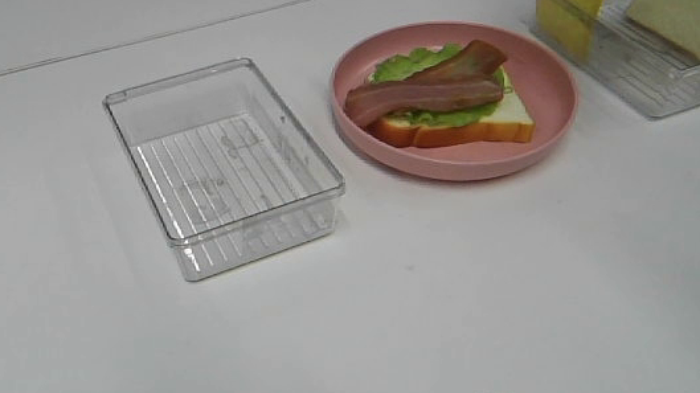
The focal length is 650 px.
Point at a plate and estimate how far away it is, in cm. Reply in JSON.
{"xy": [544, 84], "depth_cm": 58.5}
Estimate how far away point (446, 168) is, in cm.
51.6
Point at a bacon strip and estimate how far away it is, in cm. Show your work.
Position in the image: (371, 101)
Endpoints: (345, 109), (495, 81)
Apparent span = sqrt((495 - 345)^2 + (109 - 81)^2) = 153 px
True span: about 12.6 cm
Depth = focal length * true span / apparent span = 650 * 12.6 / 153 = 53.5 cm
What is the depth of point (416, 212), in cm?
51.2
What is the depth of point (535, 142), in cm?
54.9
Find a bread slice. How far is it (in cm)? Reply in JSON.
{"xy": [510, 123], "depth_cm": 54.3}
